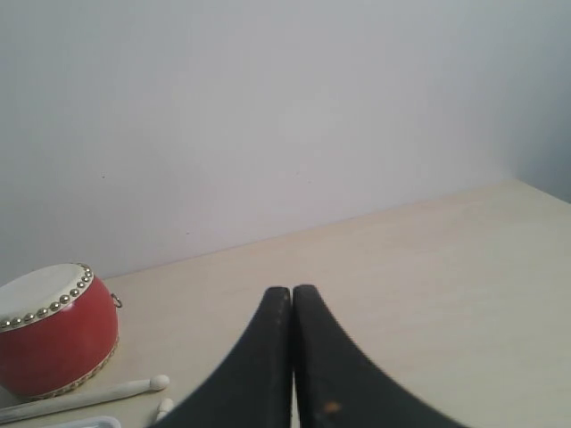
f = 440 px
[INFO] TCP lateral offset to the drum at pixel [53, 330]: Left: 229mm.
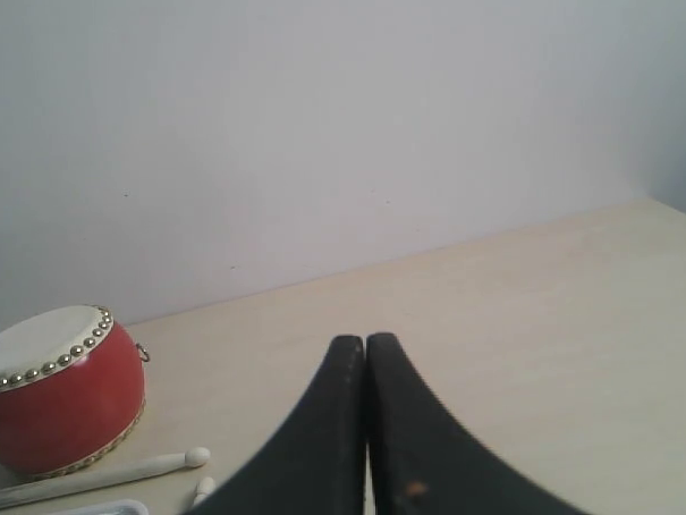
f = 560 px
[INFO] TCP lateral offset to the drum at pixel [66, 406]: Left: 227mm.
